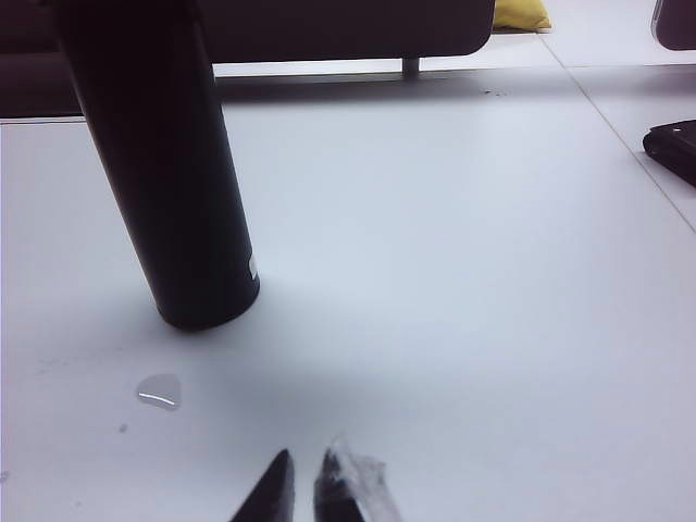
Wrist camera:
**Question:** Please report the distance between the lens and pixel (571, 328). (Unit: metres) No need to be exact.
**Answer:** The camera is 0.28 metres from pixel (571, 328).

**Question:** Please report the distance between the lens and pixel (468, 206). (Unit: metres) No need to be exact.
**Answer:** The camera is 0.39 metres from pixel (468, 206).

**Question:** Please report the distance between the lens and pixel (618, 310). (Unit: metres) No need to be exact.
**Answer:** The camera is 0.29 metres from pixel (618, 310).

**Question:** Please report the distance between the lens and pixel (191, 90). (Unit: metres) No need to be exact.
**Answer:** The camera is 0.23 metres from pixel (191, 90).

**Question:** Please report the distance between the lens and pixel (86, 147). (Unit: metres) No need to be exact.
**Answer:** The camera is 0.53 metres from pixel (86, 147).

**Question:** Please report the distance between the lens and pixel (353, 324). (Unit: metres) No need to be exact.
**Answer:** The camera is 0.29 metres from pixel (353, 324).

